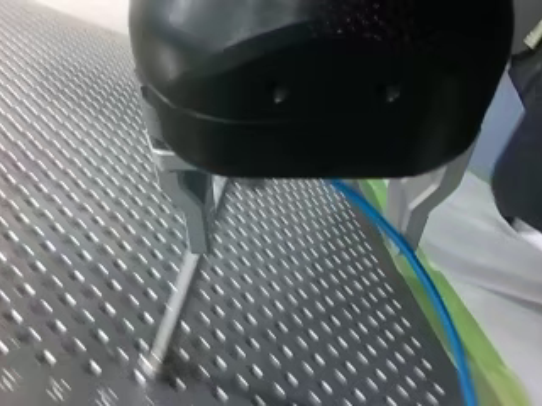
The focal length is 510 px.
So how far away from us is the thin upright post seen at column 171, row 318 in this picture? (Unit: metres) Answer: 0.230m
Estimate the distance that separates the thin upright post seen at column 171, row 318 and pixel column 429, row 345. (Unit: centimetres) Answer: 20.0cm
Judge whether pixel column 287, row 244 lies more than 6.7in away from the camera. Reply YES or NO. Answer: YES
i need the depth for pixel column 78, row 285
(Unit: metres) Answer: 0.272m
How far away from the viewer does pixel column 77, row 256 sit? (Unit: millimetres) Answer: 292mm
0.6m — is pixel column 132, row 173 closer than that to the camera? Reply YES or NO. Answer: YES
